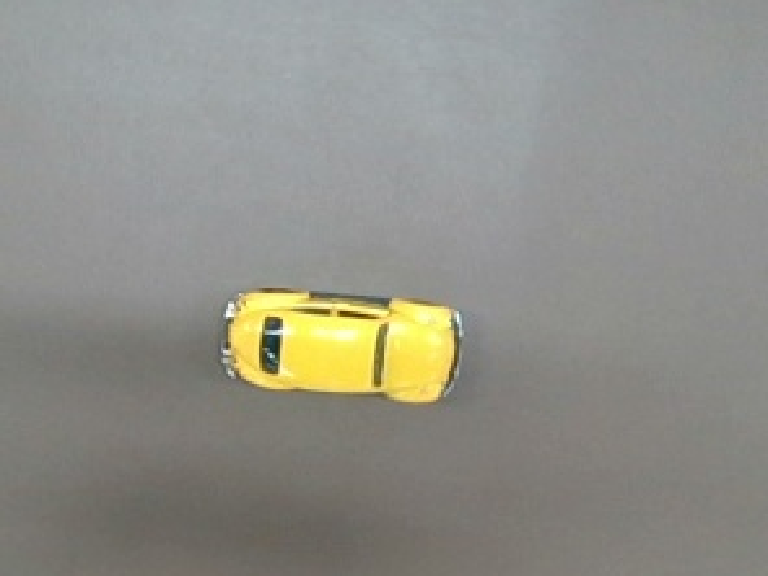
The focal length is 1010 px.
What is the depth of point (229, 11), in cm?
45.4
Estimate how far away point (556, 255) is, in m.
0.473
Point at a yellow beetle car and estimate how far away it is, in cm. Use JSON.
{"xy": [286, 341], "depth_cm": 44.1}
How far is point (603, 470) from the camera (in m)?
0.489
